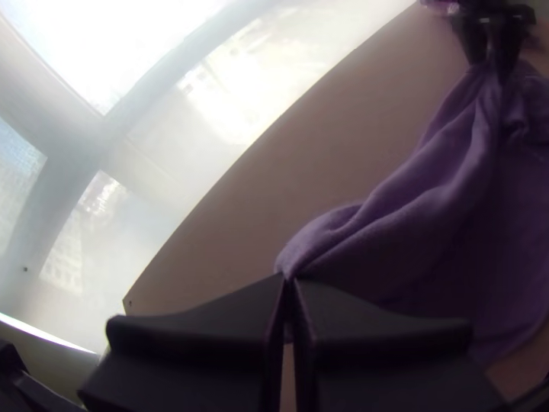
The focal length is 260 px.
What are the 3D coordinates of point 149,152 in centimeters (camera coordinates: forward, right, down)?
(50.7, -26.7, -11.3)

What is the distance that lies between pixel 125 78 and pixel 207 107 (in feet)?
0.642

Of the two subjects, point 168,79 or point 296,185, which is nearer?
point 296,185

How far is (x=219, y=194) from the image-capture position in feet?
1.423

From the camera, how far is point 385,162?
30.9cm

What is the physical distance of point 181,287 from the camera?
14.65 inches

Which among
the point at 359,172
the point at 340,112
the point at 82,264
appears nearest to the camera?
the point at 359,172

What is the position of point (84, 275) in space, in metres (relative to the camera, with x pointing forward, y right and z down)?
(0.516, -0.479, 0.170)

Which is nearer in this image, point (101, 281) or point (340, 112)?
point (340, 112)

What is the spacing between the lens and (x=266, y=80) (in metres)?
0.562

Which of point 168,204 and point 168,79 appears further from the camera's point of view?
point 168,204

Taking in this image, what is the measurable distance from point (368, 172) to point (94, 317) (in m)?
0.755

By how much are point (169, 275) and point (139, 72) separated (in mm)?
387

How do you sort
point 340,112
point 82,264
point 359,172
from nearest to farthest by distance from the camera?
point 359,172 < point 340,112 < point 82,264

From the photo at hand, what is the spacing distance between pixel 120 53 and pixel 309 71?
1.333ft

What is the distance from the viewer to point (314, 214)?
324 millimetres

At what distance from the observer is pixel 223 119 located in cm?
56.2

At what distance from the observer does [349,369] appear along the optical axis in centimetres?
3.8

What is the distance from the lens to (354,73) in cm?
43.1

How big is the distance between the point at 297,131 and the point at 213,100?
0.236 meters

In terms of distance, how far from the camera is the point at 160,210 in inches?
22.45

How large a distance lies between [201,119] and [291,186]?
0.992ft

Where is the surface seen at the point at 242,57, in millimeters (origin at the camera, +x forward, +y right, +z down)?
(523, -76, -334)
